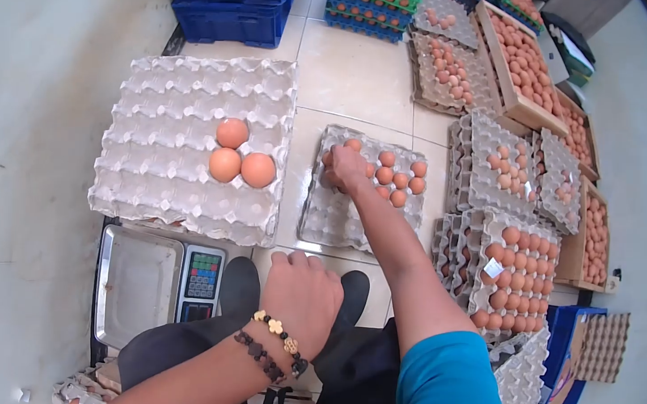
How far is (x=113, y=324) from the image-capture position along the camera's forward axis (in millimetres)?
489

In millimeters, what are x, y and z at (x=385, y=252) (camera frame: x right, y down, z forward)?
(92, 73, 390)

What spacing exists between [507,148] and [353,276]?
0.613 m

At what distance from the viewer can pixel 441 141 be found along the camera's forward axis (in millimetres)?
839

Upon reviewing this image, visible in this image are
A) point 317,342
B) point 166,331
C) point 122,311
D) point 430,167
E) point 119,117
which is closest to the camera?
point 317,342

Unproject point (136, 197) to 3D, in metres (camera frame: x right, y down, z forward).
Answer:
(-0.252, -0.009, 0.311)

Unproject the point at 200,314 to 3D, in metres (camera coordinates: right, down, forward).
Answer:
(-0.299, 0.283, 0.596)

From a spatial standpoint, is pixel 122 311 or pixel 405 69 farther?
pixel 405 69

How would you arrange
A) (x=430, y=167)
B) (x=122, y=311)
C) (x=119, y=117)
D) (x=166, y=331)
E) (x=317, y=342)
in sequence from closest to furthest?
1. (x=317, y=342)
2. (x=166, y=331)
3. (x=119, y=117)
4. (x=122, y=311)
5. (x=430, y=167)

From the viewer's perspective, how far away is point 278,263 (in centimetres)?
26.1

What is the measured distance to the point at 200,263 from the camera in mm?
600

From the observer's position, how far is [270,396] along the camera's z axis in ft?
1.619

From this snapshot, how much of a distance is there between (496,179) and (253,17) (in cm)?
82.7

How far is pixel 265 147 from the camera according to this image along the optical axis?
0.393 metres

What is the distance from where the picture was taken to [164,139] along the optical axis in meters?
0.347

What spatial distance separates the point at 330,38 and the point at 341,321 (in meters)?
0.878

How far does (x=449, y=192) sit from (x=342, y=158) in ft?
1.319

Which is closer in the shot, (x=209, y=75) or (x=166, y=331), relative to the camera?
(x=166, y=331)

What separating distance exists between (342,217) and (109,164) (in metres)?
0.510

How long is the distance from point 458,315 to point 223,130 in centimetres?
36.0

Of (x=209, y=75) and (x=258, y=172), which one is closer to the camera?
(x=258, y=172)

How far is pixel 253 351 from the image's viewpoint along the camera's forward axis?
17.3 centimetres

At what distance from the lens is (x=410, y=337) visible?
256 millimetres
